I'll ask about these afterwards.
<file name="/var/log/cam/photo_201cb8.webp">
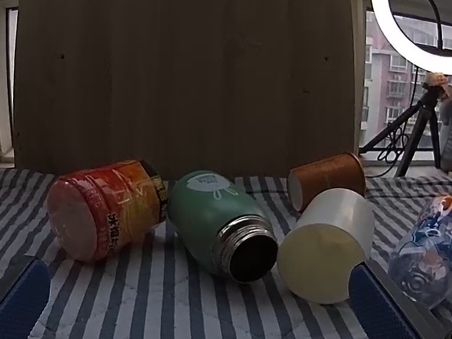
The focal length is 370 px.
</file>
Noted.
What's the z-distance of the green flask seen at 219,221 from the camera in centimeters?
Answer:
around 29.5 cm
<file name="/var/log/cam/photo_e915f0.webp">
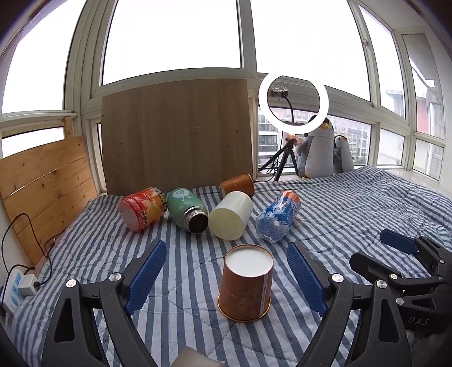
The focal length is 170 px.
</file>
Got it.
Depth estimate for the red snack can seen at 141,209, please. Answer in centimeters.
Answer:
around 34.1 cm
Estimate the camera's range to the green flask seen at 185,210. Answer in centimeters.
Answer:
around 34.1 cm
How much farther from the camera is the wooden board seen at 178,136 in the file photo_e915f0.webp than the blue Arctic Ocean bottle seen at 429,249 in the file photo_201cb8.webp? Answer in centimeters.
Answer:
31.7 cm
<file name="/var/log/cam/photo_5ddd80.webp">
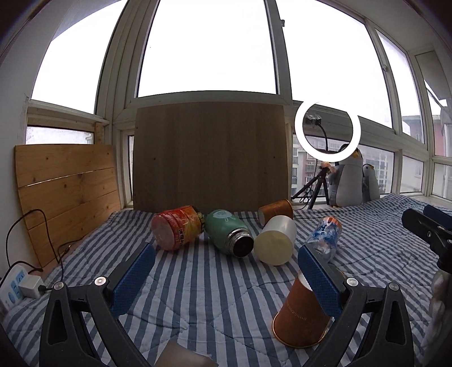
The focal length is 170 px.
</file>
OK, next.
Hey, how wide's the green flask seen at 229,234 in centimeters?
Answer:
around 7.5 cm
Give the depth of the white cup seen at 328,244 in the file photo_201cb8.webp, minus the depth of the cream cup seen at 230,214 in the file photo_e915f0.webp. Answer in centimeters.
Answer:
-5.8 cm
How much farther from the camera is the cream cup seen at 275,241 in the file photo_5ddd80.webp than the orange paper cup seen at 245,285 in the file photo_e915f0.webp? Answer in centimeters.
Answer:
13.3 cm
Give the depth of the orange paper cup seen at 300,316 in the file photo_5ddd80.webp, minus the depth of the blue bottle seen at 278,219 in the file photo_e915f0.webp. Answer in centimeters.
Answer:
-17.7 cm
